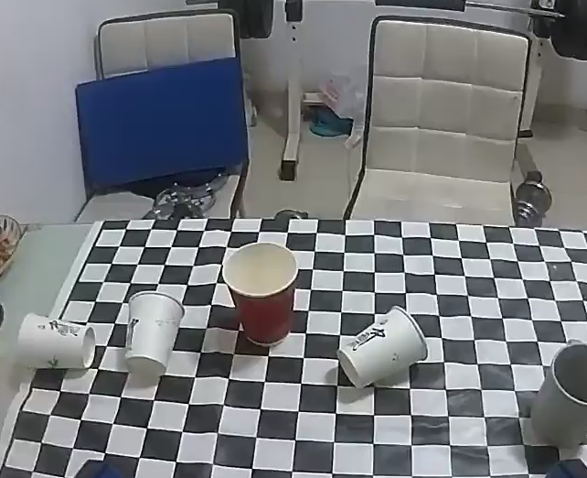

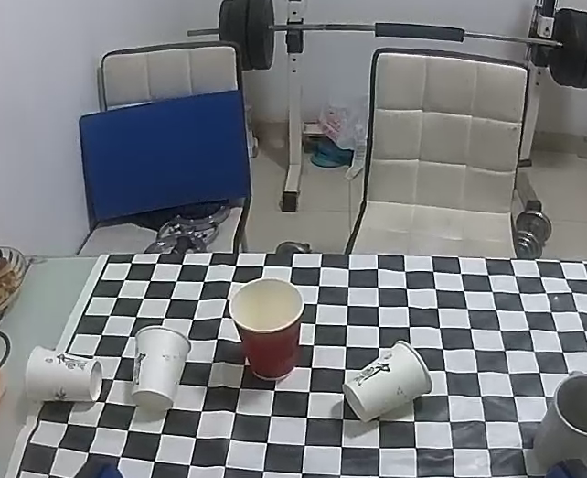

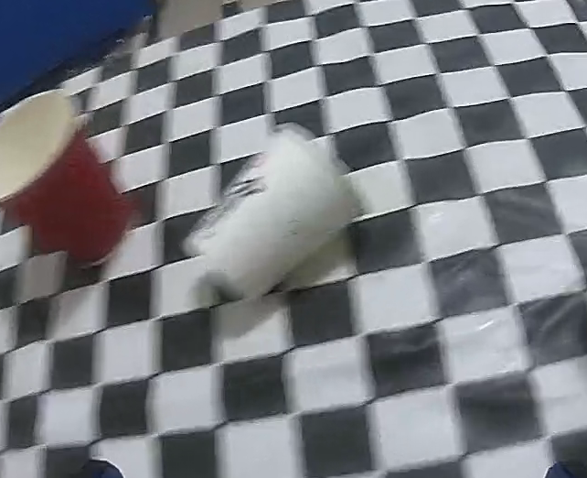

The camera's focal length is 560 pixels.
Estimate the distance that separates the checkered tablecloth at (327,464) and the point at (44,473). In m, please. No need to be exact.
0.2 m
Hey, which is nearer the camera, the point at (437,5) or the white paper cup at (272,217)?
the white paper cup at (272,217)
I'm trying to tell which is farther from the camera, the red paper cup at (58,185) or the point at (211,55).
the point at (211,55)
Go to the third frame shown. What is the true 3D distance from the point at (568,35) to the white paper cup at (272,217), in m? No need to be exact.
0.3 m
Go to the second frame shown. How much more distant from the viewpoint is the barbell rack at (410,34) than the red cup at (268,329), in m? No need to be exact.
1.4 m
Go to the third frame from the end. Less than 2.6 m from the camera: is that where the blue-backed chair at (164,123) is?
yes
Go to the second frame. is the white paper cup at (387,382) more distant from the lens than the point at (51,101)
no
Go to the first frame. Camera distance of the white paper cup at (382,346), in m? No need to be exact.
0.6 m
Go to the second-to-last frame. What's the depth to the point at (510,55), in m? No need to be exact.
2.2 m
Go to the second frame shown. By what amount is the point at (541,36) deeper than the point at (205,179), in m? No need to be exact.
0.5 m
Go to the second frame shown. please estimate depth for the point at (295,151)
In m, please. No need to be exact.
2.4 m
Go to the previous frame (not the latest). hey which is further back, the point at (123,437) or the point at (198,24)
the point at (198,24)
